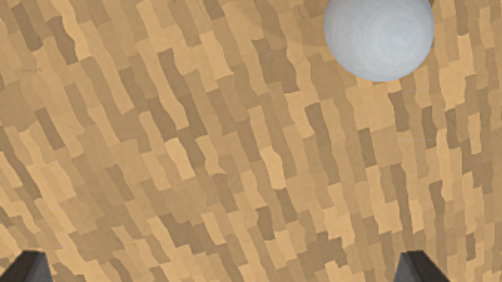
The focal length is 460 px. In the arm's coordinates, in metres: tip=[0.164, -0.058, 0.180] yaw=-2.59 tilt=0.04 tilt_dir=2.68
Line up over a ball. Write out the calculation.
Ball: at (379, 25)
Spot straight below the gripper: (216, 56)
Gap right in the image ≈ 0.072 m
Gap up in the image ≈ 0.031 m
Image right, in the arm's axes = (cos(yaw), sin(yaw)) = (cos(-2.59), sin(-2.59)) = (-0.852, -0.524)
Image up, in the arm's axes = (-sin(yaw), cos(yaw)) = (0.524, -0.852)
Move = gap right * image right + gap up * image up = 0.072 * (-0.852, -0.524) + 0.031 * (0.524, -0.852) = (-0.045, -0.064) m
Goal = tip + move = (0.164, -0.058) + (-0.045, -0.064) = (0.119, -0.122) m
Length of the move = sqrt((-0.045)^2 + (-0.064)^2) = 0.078 m
Lined up to begin with (within 0.02 m)? 0.078 >= 0.02, so no
